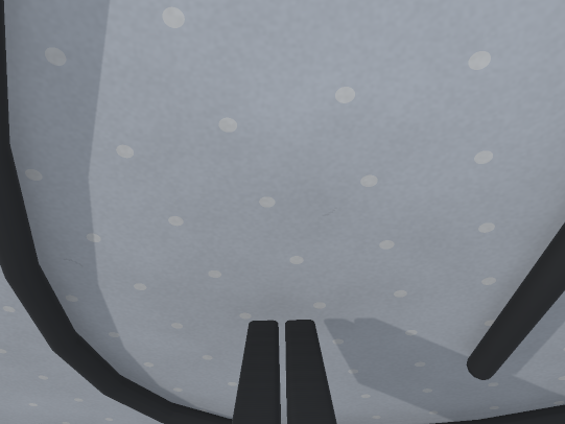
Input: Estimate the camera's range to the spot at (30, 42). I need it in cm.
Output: 5.4
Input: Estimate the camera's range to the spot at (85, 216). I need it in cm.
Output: 7.5
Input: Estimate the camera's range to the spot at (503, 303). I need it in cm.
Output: 9.0
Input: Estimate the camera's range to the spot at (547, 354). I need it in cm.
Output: 10.4
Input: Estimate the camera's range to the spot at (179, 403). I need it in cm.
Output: 12.9
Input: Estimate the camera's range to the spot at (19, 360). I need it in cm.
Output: 11.3
